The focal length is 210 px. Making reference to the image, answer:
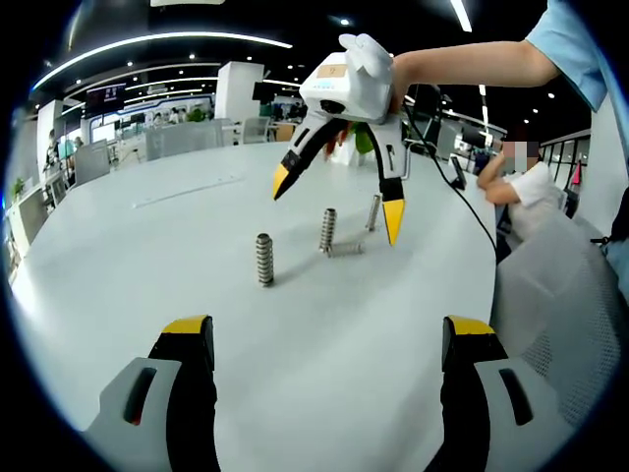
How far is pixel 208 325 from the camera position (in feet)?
0.297

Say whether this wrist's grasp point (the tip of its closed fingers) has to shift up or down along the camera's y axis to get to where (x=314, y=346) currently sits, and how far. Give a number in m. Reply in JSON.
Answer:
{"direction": "down", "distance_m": 0.037}

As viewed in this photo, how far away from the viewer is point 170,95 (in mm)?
3797

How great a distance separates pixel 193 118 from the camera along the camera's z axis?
2345 mm

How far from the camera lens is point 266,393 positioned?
0.360ft

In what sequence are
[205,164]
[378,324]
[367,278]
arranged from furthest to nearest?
[205,164], [367,278], [378,324]

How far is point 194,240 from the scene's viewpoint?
0.832 feet

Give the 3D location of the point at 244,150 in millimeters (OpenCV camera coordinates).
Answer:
(-359, -360, 858)

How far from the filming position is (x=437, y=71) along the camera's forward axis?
0.165m

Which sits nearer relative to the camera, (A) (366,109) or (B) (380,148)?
(A) (366,109)

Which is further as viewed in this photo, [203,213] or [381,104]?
[203,213]

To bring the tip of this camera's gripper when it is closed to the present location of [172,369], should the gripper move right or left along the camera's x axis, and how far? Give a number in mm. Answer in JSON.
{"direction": "left", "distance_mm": 60}

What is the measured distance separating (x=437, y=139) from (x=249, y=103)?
171.12 inches

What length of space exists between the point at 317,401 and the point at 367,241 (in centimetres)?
22.9

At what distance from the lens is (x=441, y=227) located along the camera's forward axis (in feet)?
1.238

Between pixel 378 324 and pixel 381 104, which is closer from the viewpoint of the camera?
pixel 381 104

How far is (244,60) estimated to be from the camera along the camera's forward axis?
368.3 cm

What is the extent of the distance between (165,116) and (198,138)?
16.411 ft

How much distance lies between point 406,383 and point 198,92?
22.697 ft

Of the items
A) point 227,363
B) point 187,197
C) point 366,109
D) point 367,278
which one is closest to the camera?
point 227,363

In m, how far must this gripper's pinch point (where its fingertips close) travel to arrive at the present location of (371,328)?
0.076

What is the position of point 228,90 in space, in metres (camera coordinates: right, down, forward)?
(-2.153, -3.168, 3.623)

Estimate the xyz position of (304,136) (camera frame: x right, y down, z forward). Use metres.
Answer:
(-0.022, -0.109, 0.225)

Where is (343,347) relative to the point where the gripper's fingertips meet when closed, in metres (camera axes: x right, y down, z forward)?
(0.014, 0.039, 0.037)

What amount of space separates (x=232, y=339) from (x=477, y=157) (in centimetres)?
557.2

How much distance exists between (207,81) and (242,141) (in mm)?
3913

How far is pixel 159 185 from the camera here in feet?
1.406
